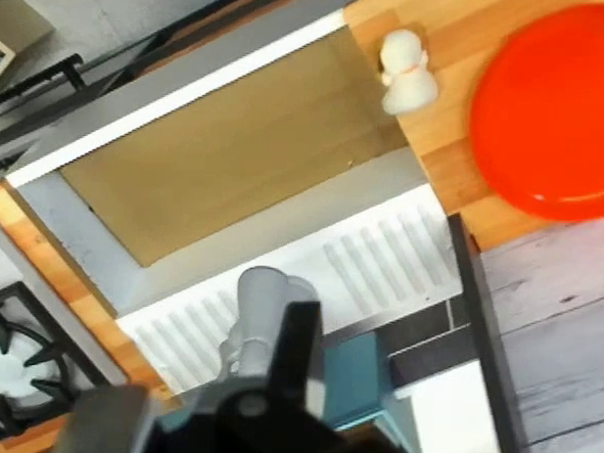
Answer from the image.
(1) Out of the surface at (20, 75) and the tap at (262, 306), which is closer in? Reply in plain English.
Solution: When the surface at (20, 75) and the tap at (262, 306) are compared by distance to the camera, the closer is the tap at (262, 306).
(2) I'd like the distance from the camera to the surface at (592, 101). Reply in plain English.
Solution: From the viewpoint of this photo, the surface at (592, 101) is 563mm away.
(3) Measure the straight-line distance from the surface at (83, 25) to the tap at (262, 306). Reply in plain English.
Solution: The estimated distance from the tap at (262, 306) to the surface at (83, 25) is 664mm.
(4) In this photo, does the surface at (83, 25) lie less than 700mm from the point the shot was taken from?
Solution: No
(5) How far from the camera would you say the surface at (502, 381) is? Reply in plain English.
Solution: Measured from the camera, the surface at (502, 381) is 452mm away.
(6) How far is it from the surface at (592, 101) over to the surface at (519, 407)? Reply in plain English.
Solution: Measured point to point, the surface at (592, 101) and the surface at (519, 407) are 249mm apart.
